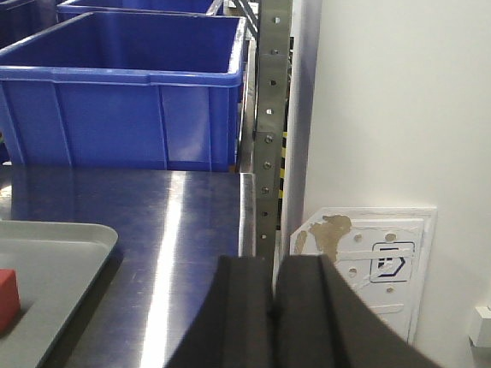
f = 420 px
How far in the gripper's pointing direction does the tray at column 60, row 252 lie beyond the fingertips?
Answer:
23.7 centimetres
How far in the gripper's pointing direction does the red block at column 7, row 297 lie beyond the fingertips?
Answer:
14.7 centimetres
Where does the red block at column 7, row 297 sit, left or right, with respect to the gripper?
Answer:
left
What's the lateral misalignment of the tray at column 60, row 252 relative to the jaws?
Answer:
left by 19.2 centimetres
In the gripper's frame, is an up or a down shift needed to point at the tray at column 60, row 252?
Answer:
down
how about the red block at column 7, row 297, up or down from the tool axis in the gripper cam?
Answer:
down
